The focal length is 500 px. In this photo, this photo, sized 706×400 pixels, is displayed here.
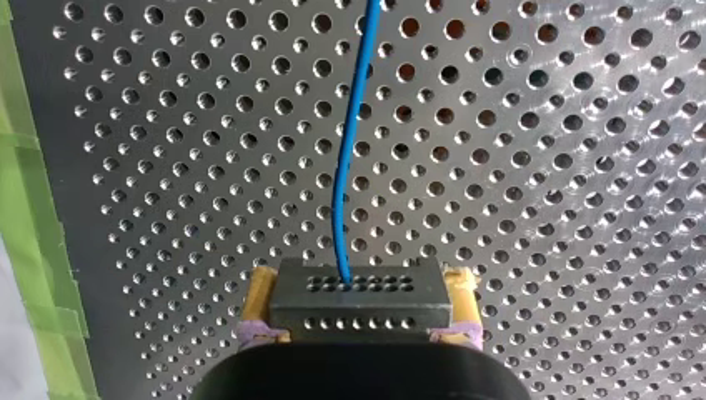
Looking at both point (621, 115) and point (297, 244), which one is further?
point (297, 244)

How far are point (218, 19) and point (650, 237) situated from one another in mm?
244

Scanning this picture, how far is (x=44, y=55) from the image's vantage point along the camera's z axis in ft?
0.83

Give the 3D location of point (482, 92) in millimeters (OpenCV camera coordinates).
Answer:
(60, -57, 237)

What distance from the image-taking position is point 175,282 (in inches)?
12.65

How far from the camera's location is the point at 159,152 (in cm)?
27.5

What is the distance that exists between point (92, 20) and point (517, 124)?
0.21m

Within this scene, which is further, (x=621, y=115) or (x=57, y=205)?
(x=57, y=205)

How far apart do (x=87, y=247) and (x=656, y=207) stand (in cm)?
32.6

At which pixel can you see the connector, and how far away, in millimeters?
(362, 292), 117 millimeters

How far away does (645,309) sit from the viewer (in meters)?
0.29

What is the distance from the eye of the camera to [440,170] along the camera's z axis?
0.852 ft

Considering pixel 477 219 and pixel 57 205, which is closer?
pixel 477 219

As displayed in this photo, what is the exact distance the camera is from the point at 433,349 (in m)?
0.08

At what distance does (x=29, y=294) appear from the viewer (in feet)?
1.12

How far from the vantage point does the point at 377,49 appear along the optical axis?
0.23m

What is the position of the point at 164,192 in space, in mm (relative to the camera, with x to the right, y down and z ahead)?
(-109, -12, 286)

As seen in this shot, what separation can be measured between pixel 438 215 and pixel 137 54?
0.570 ft
